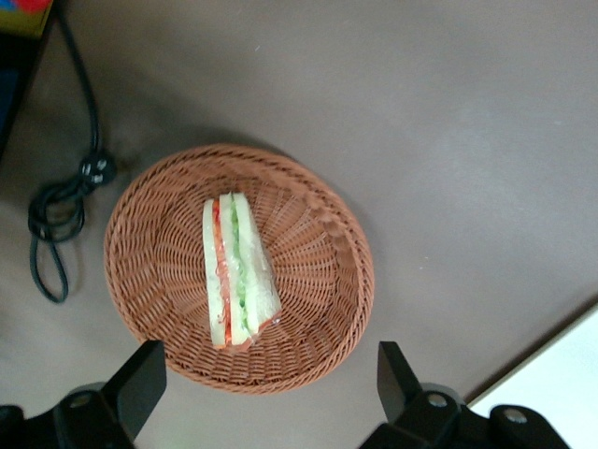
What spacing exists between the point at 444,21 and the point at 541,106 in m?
0.124

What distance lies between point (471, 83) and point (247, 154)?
0.736 feet

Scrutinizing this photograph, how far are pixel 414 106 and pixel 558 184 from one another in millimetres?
170

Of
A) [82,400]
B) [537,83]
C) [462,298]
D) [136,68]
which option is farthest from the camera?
[462,298]

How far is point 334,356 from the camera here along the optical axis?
15.65 inches

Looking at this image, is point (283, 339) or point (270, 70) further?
point (283, 339)

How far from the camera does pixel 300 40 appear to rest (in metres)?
0.347

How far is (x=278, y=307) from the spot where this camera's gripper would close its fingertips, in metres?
0.237

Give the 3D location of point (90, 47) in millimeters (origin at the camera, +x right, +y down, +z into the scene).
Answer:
(-216, -186, 367)

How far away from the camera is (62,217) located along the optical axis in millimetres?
433

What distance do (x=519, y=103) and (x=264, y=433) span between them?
52.8 centimetres

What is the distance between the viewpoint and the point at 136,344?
0.494 m

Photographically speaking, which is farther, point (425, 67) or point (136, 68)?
point (136, 68)

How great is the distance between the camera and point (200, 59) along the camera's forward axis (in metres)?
0.361

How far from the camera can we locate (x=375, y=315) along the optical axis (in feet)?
1.447

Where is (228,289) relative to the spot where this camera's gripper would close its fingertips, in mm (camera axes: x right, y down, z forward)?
(-54, 2, 165)

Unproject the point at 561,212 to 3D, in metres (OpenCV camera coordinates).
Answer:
(0.272, -0.017, 0.378)

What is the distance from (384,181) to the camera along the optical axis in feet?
1.262

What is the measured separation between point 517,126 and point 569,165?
0.223 ft

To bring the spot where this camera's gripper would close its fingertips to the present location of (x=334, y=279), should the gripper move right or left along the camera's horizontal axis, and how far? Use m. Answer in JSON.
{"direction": "right", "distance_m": 0.050}

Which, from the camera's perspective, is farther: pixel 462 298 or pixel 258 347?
pixel 258 347

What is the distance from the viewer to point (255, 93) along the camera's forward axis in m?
0.367

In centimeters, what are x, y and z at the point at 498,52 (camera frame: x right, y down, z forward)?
(18.3, -16.4, 33.4)

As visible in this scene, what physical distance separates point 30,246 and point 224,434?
373 mm

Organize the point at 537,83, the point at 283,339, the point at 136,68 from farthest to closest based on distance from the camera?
the point at 283,339 > the point at 136,68 > the point at 537,83

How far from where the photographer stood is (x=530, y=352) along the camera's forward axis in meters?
0.437

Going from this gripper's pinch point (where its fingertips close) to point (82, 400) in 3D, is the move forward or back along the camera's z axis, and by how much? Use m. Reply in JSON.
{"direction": "back", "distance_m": 0.060}
